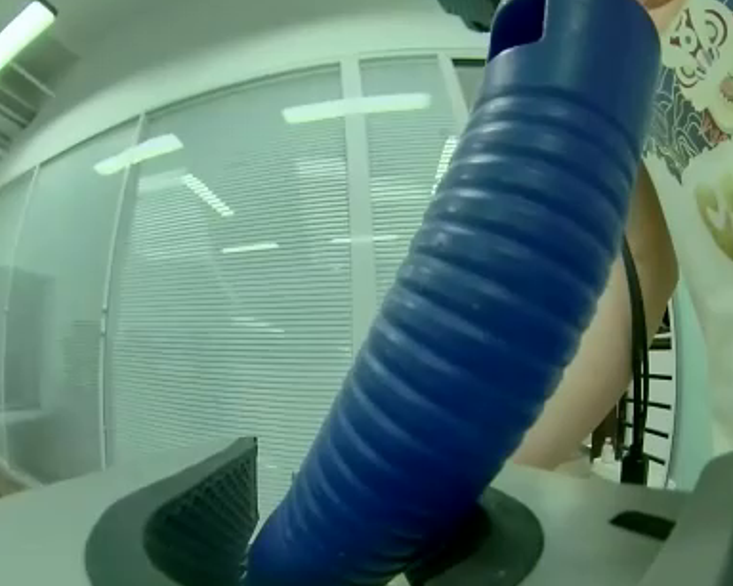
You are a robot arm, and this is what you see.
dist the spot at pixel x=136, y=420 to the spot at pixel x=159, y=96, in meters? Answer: 1.852 meters
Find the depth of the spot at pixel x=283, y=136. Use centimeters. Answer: 117.0 centimeters
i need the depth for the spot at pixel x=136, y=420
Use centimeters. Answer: 97.0 centimeters
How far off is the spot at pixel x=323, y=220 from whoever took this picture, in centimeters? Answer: 109.3 centimeters
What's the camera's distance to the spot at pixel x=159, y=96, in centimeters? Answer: 125.6 centimeters
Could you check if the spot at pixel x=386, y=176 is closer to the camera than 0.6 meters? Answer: No
